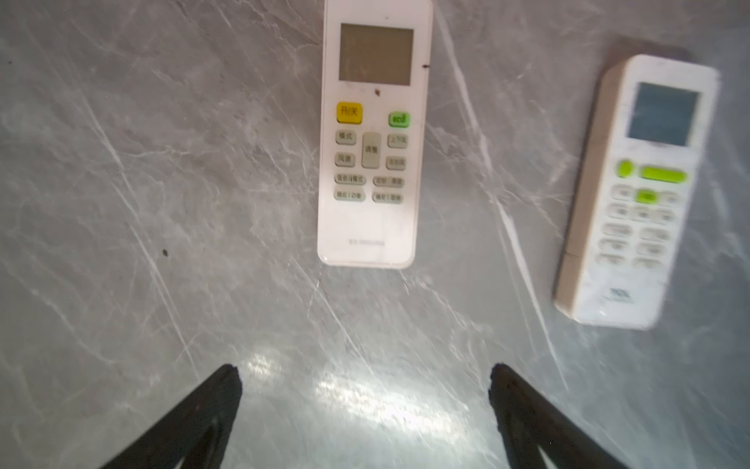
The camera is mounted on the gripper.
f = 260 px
Q: How far apart are the jaw tips and the white remote control @ (657, 95) in centimeters? Digits only.
A: 20.0
